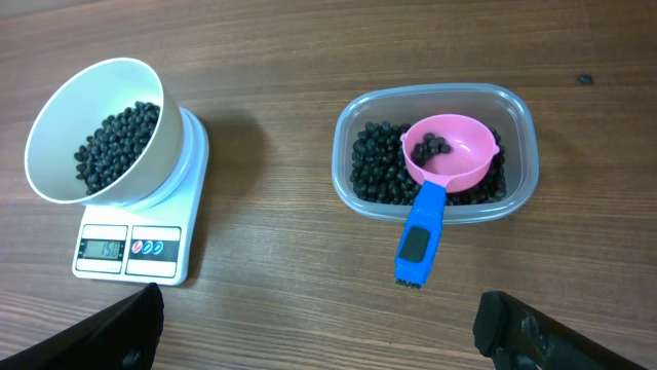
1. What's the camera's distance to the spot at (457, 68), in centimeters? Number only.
37.4
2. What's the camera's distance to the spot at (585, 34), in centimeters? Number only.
35.1
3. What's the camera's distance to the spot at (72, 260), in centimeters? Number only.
41.5
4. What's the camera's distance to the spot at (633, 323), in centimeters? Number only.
26.0
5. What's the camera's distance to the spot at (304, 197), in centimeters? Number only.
36.6
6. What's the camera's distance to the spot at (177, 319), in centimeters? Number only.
35.5
